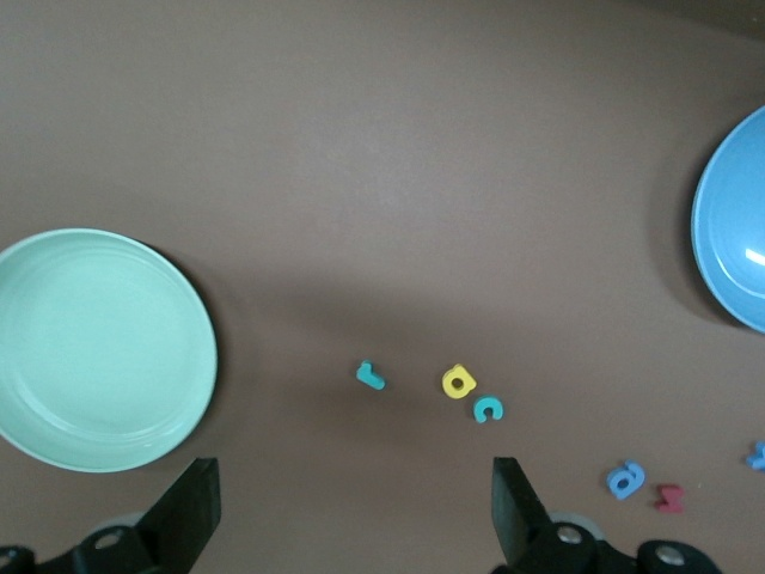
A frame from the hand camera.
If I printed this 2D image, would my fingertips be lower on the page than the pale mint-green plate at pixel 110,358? yes
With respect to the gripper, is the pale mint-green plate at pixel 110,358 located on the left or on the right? left
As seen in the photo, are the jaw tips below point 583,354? yes
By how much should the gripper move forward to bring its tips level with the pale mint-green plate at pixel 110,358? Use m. 0.220 m
